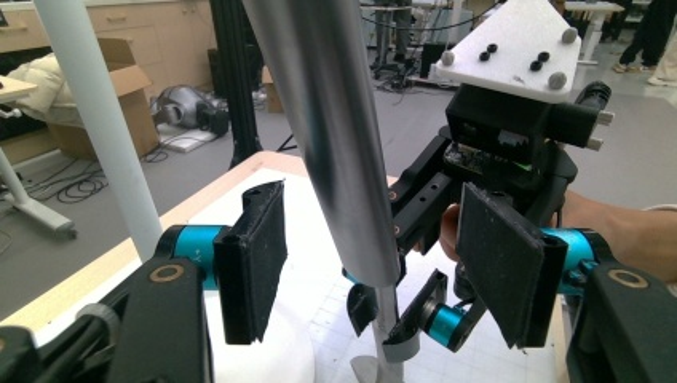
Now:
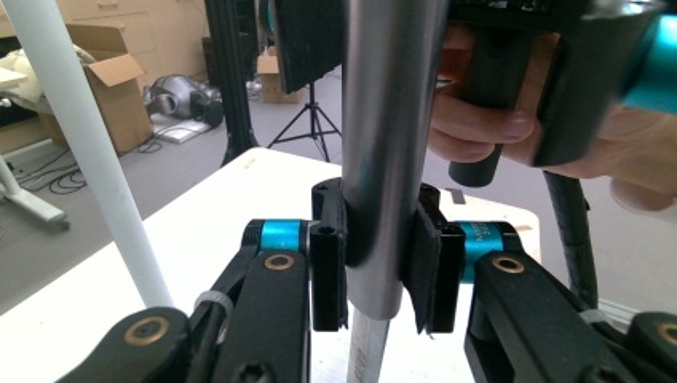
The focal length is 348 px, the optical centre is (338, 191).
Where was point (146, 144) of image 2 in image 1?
[152, 153]
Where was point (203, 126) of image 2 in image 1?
[209, 136]
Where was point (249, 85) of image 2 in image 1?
[255, 95]
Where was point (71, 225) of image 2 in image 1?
[78, 234]
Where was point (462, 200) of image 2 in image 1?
hidden
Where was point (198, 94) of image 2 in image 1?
[204, 104]
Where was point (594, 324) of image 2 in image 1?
on the gripper
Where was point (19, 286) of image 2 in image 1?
[26, 294]
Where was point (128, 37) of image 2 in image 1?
[136, 49]
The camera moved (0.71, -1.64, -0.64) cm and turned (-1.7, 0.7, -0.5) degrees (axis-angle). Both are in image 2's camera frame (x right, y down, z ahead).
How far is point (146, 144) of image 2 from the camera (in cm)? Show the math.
In image 1: (152, 153)
Lens distortion: small
Without the rotation = (152, 153) rotated by (1.7, -0.7, 0.5) degrees = (146, 141)
Disparity in y = 141 − 144 = -3 px, too small to triangulate
Depth ≈ 214.8 cm
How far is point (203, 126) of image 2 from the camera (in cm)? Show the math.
In image 1: (209, 136)
Lens distortion: small
Without the rotation = (209, 136) rotated by (1.7, -0.7, 0.5) degrees = (204, 124)
Disparity in y = 124 − 126 = -2 px, too small to triangulate
Depth ≈ 232.7 cm
